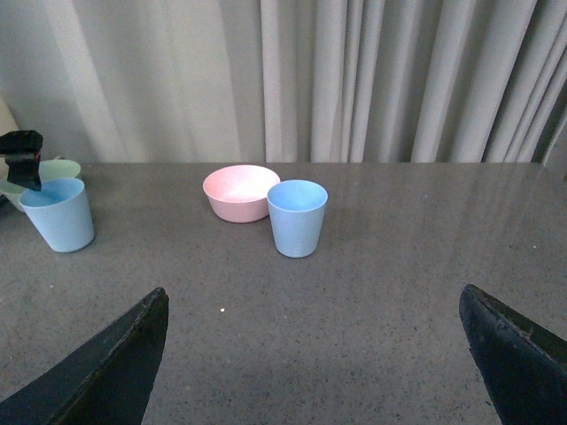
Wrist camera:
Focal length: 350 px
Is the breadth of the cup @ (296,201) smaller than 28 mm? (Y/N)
N

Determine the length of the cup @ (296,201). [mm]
Approximately 103 mm.

